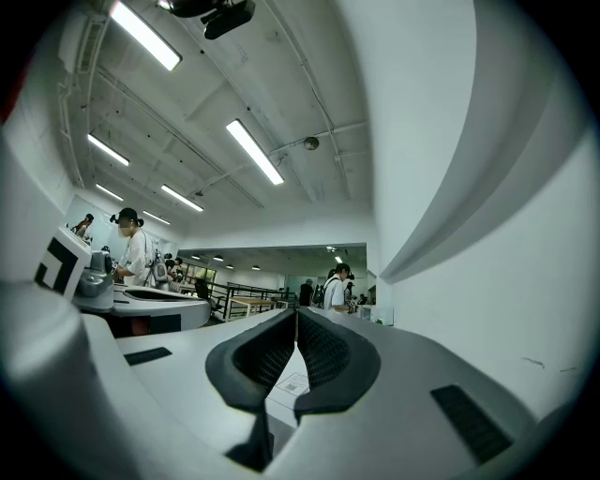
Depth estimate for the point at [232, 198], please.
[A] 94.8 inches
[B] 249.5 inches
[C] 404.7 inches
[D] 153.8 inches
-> D
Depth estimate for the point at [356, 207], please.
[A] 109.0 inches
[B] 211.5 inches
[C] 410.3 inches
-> A
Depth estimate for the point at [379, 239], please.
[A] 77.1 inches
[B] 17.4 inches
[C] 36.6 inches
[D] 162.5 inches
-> A
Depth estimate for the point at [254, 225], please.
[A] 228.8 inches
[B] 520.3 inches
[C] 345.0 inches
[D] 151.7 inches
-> D
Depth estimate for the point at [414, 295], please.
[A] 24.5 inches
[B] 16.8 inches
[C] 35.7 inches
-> C
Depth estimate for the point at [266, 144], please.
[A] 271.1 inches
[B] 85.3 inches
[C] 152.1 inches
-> B
